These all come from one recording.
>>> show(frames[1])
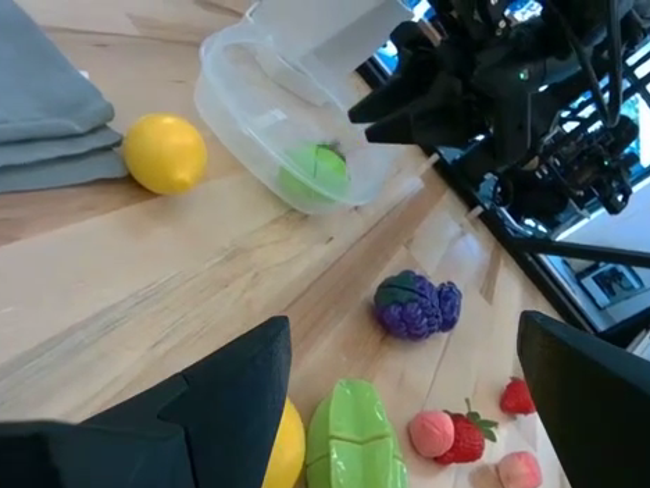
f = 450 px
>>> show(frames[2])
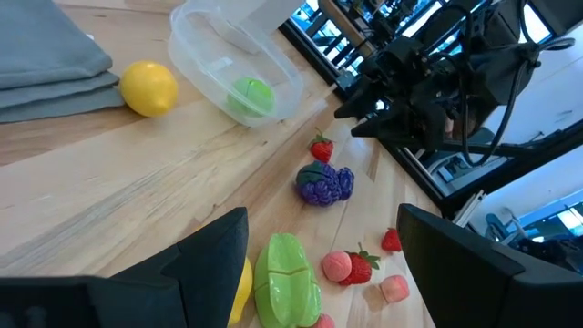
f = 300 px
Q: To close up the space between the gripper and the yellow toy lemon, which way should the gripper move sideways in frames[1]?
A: Left
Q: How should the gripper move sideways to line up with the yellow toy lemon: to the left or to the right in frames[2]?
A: Left
